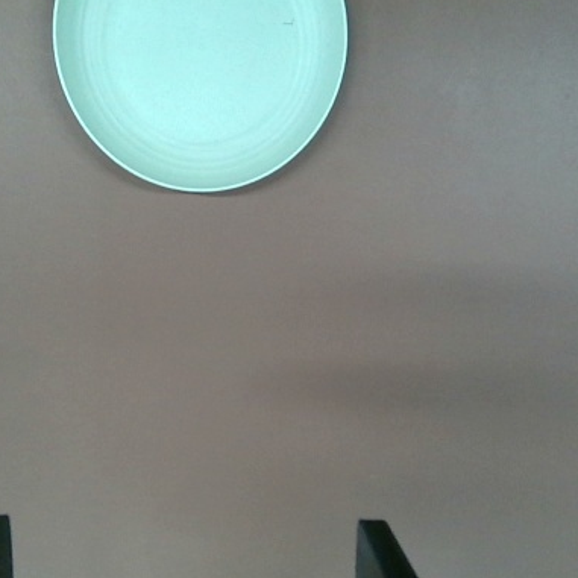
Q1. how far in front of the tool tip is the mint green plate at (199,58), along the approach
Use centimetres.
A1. That'd be 33.6 cm.

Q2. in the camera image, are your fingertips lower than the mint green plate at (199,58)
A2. Yes.

